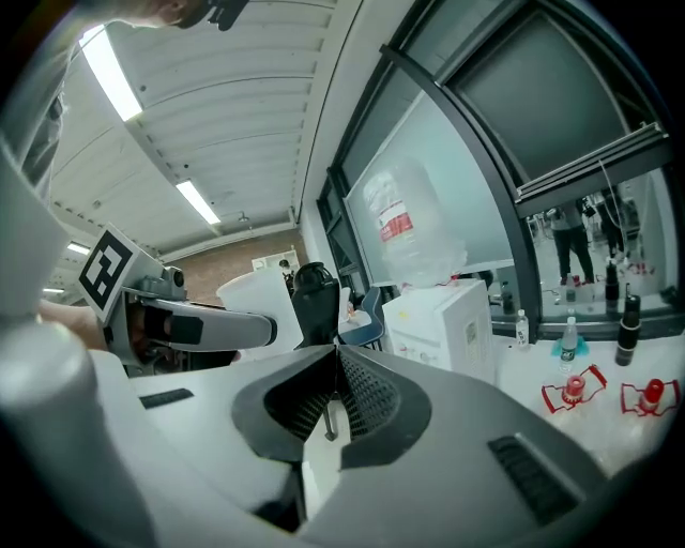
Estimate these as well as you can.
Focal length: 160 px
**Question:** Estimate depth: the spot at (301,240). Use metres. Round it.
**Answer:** About 3.78 m.

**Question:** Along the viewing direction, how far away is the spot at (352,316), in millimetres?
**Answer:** Around 2353 mm.

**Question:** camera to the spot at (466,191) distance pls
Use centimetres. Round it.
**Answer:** 75 cm from the camera.

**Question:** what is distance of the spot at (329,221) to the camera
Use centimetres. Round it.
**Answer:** Roughly 302 cm.

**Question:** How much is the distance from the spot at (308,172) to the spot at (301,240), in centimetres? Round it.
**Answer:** 176 cm or so.

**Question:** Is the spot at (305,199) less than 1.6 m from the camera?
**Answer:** no

